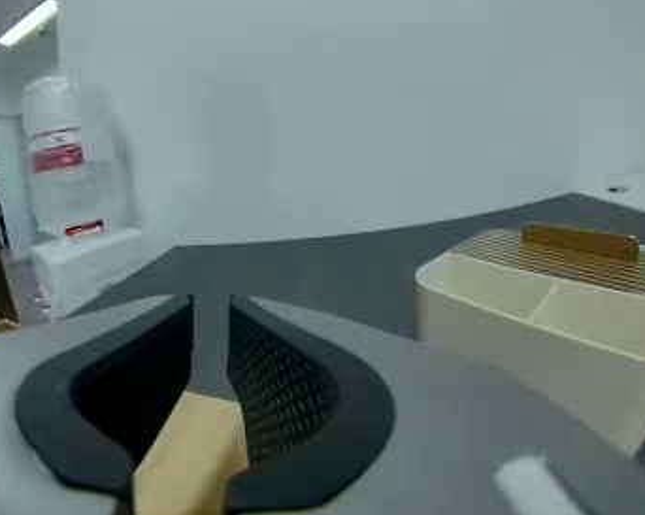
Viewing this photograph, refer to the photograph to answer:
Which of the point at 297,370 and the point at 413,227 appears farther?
the point at 413,227

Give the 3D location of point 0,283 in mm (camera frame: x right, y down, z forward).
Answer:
(-1907, 353, 1135)

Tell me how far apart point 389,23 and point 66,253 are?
0.923 metres

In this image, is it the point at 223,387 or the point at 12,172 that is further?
the point at 12,172

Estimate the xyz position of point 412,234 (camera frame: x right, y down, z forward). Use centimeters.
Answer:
(19.8, -4.4, 67.2)

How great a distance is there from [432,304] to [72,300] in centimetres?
68.2

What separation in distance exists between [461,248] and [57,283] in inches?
32.41

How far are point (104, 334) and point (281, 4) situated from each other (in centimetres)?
75.9

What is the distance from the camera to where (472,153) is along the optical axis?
64.2 cm

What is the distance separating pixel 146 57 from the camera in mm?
564

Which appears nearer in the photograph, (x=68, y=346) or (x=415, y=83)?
(x=68, y=346)

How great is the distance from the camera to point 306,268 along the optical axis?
1.941 feet

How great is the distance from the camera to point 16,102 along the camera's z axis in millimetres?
2028

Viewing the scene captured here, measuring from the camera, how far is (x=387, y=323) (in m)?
0.403

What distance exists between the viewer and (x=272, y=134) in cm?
64.5

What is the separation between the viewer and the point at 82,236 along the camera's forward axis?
54.8 centimetres

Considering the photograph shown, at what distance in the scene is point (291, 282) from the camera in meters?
0.549
